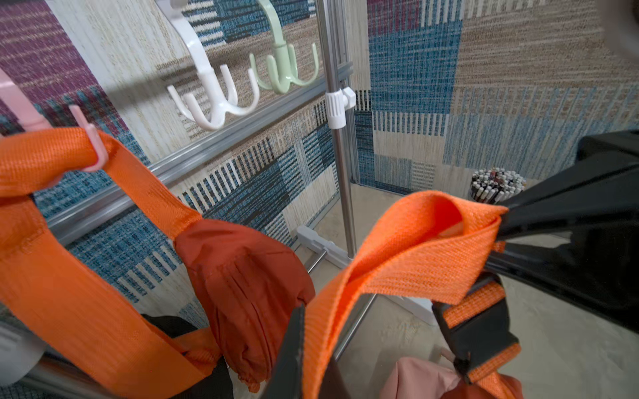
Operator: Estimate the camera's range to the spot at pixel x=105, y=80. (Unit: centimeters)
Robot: I'd estimate 30.0 cm.
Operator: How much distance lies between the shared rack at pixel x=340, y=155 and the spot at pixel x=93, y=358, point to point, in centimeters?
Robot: Around 34.8 cm.
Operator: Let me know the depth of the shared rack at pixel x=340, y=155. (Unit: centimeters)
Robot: 38.2 cm or so.
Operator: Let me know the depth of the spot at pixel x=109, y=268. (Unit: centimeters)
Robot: 36.3 cm.
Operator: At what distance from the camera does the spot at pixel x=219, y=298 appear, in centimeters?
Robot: It's 21.2 cm away.
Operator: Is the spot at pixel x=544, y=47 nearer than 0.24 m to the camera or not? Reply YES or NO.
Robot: NO.
